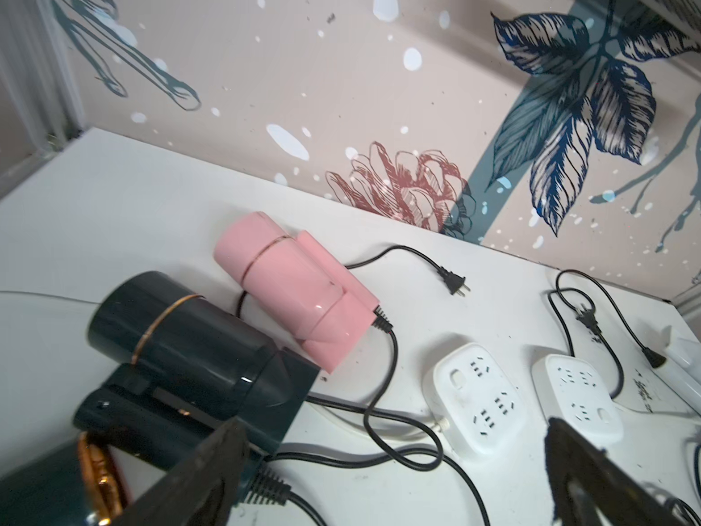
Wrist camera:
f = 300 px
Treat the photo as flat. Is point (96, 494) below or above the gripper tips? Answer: Point (96, 494) appears below the gripper tips in the photo.
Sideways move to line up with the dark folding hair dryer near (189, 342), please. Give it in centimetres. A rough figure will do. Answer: Probably 15 centimetres to the left.
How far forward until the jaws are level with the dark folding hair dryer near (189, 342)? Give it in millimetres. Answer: 106 millimetres in the pointing direction.
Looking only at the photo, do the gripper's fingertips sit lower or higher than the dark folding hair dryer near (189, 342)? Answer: In the photo, the gripper's fingertips appear lower than the dark folding hair dryer near (189, 342).
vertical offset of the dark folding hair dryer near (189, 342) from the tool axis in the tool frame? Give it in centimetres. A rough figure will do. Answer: Move the gripper 6 centimetres down.
